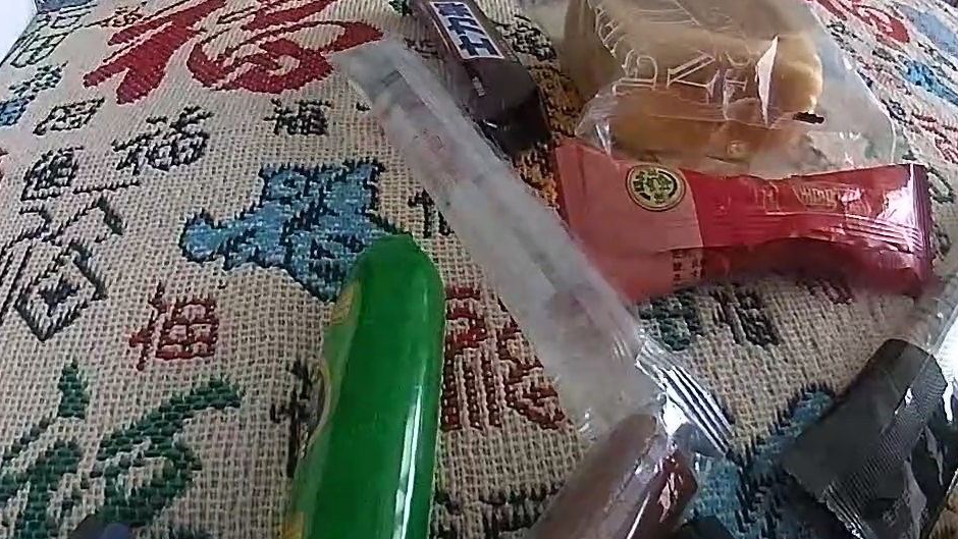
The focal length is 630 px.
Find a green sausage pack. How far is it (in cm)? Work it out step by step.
Pixel: (360, 488)
Opposite edges: (293, 475), (433, 495)
Size in the image = √((433 - 293)² + (495 - 475)²) = 141 px
Real size ≈ 2.3 cm
Distance = focal length × real size / size in the image = 630 × 2.3 / 141 = 10.3 cm
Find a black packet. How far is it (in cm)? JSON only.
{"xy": [900, 447], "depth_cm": 10.4}
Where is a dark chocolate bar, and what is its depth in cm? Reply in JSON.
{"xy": [472, 60], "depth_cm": 17.7}
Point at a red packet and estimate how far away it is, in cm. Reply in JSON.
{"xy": [747, 223], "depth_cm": 12.9}
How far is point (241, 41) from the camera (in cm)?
22.0
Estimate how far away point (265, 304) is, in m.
0.142
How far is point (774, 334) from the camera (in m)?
0.138
